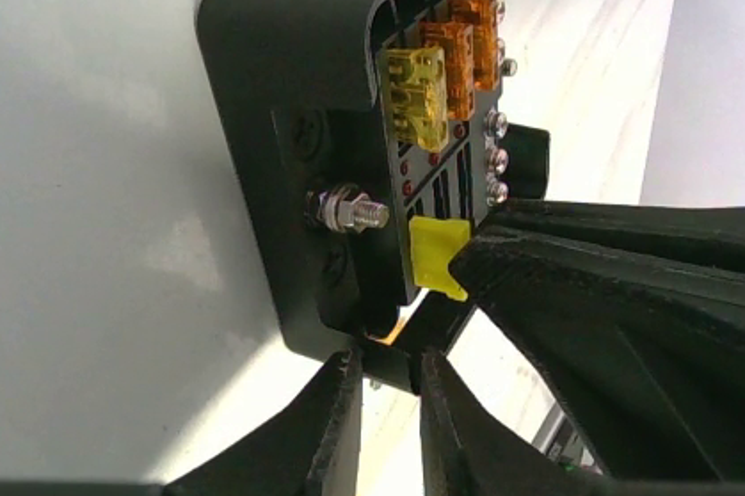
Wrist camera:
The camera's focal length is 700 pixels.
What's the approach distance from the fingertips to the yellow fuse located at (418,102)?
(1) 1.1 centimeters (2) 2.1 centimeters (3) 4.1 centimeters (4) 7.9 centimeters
(2)
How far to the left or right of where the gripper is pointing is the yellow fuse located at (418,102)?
Right: 1.2 centimeters.
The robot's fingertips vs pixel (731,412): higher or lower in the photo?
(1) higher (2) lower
(1)
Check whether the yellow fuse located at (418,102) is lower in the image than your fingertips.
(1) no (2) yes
(1)
